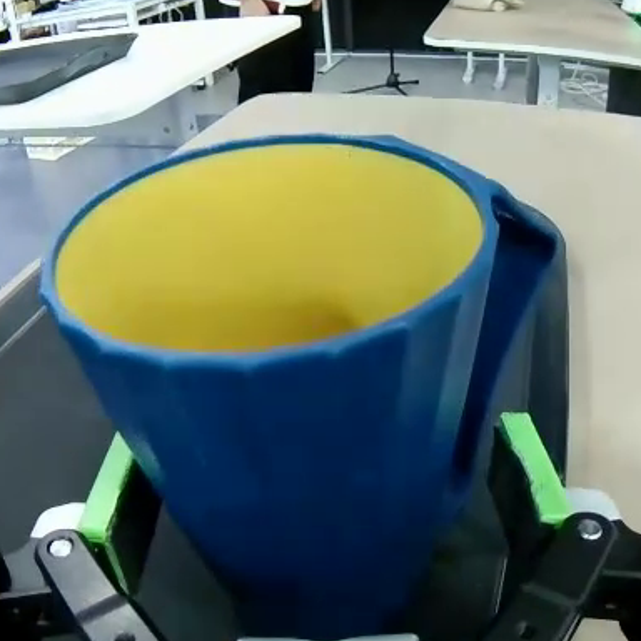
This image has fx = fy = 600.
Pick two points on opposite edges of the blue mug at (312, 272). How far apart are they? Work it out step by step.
Physical size ≈ 8.8 cm
Endpoints: (178, 522), (386, 137)
Size in pixels = √((386 - 178)² + (522 - 137)²) = 438 px
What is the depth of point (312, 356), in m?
0.074
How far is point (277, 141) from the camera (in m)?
0.134
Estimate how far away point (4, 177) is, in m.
2.840
